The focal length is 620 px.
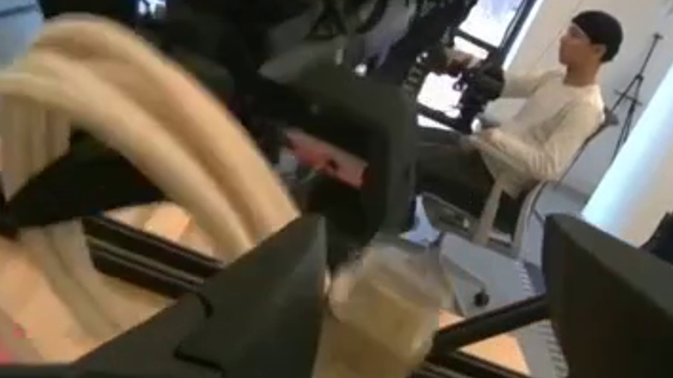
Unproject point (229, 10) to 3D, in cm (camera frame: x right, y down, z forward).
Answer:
(-4.1, -6.9, 23.8)

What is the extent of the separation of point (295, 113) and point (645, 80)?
15.745 feet

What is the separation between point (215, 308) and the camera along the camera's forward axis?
0.237 ft

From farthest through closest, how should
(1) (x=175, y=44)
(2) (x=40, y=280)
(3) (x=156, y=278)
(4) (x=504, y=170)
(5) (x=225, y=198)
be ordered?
(4) (x=504, y=170)
(3) (x=156, y=278)
(2) (x=40, y=280)
(1) (x=175, y=44)
(5) (x=225, y=198)

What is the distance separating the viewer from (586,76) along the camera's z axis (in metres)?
2.215

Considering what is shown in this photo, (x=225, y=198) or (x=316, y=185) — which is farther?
(x=316, y=185)

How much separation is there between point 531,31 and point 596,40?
2.416m

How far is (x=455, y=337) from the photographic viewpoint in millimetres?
692

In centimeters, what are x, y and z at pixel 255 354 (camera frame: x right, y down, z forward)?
(-0.8, 1.8, 6.9)

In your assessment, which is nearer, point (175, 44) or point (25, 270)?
point (175, 44)

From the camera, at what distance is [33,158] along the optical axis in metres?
0.208

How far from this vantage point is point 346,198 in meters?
0.217

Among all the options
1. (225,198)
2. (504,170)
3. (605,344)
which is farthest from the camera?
(504,170)

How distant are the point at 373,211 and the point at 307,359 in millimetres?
126

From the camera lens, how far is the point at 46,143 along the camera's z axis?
0.207m

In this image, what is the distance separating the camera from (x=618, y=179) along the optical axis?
438.7 centimetres

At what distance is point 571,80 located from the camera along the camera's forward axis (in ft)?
7.362

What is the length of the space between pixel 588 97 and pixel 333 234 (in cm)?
217.5

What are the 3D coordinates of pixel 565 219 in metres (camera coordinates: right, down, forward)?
(0.038, 0.005, 0.101)

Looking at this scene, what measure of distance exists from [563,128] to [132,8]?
213.3cm

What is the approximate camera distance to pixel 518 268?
133.97 inches

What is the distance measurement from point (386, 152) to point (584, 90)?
2.237m

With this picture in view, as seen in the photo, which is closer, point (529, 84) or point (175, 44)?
point (175, 44)
